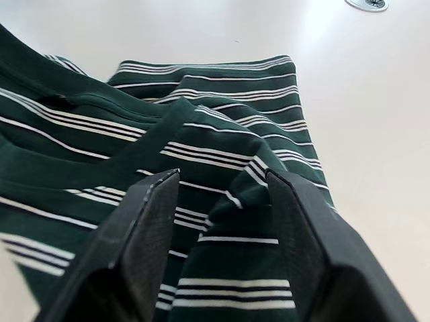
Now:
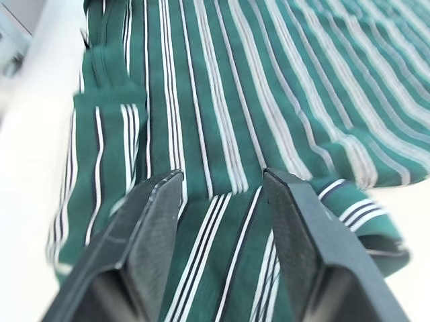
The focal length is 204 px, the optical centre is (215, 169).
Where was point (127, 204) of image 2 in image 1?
on the gripper
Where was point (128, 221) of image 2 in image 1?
on the gripper
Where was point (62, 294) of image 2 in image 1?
on the gripper
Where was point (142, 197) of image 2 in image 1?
on the gripper
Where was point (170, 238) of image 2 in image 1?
on the gripper
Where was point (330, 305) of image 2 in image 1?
on the gripper
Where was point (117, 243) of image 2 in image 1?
on the gripper
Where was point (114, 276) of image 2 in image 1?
on the gripper
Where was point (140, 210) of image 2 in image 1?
on the gripper
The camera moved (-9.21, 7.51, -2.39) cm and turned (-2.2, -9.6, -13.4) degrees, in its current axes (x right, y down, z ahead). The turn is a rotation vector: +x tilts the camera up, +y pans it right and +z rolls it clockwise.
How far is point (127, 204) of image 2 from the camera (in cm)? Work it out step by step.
In image 1: it moves with the camera, so can't triangulate
Depth ~ 6.6 cm
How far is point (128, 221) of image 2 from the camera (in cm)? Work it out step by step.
In image 1: it moves with the camera, so can't triangulate
Depth ~ 6.0 cm
